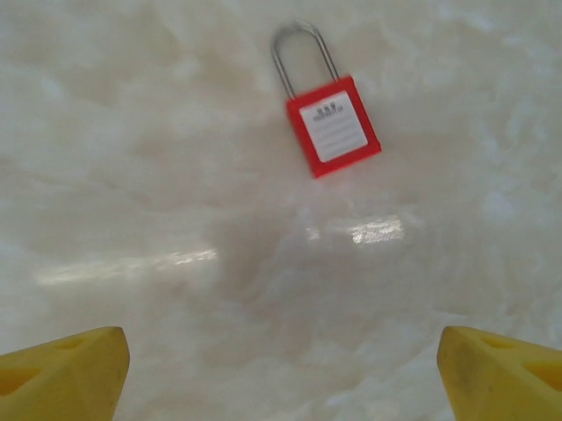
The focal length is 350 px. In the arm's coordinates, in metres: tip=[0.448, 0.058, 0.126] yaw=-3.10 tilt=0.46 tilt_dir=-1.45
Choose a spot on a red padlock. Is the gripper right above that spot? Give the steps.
Red padlock: at (328, 117)
Spot straight below the gripper: (289, 275)
Gap right in the picture ~ 0.022 m
Gap up in the picture ~ 0.088 m
Picture right, in the arm's axes = (cos(yaw), sin(yaw)) = (cos(-3.10), sin(-3.10)) = (-0.999, -0.042)
Picture up, in the arm's axes = (-sin(yaw), cos(yaw)) = (0.042, -0.999)
Move = gap right * picture right + gap up * picture up = 0.022 * (-0.999, -0.042) + 0.088 * (0.042, -0.999) = (-0.018, -0.089) m
Goal = tip + move = (0.448, 0.058) + (-0.018, -0.089) = (0.430, -0.031) m
Distance to move = sqrt((-0.018)**2 + (-0.089)**2) = 0.091 m
Lined up (within 0.02 m)? 0.091 >= 0.02, so no
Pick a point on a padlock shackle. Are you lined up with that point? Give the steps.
Padlock shackle: at (299, 25)
Spot straight below the gripper: (289, 275)
Gap right in the picture ~ 0.007 m
Gap up in the picture ~ 0.148 m
Picture right, in the arm's axes = (cos(yaw), sin(yaw)) = (cos(-3.10), sin(-3.10)) = (-0.999, -0.042)
Picture up, in the arm's axes = (-sin(yaw), cos(yaw)) = (0.042, -0.999)
Move = gap right * picture right + gap up * picture up = 0.007 * (-0.999, -0.042) + 0.148 * (0.042, -0.999) = (-0.001, -0.148) m
Goal = tip + move = (0.448, 0.058) + (-0.001, -0.148) = (0.447, -0.090) m
Distance to move = sqrt((-0.001)**2 + (-0.148)**2) = 0.148 m
Lined up (within 0.02 m)? 0.148 >= 0.02, so no
